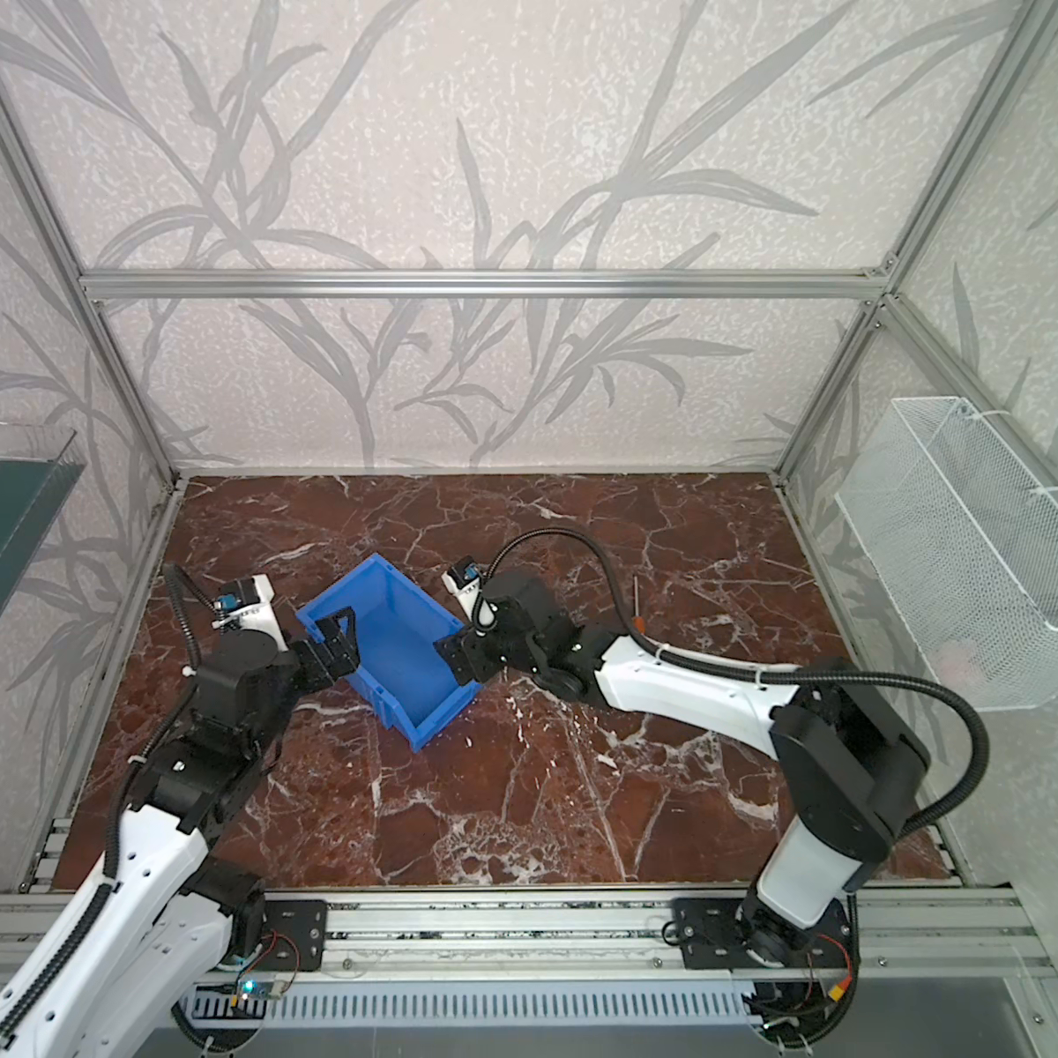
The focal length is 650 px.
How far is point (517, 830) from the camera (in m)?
0.834
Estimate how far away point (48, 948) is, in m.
0.444
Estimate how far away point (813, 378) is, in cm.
112.4
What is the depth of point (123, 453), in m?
1.136
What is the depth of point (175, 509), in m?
1.213
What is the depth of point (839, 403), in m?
1.116
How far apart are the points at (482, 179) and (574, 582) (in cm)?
61.8
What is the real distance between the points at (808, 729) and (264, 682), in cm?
43.5
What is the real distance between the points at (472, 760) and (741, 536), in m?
0.624
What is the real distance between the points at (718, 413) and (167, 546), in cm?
101.5
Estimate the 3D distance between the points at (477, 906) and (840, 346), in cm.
101.3
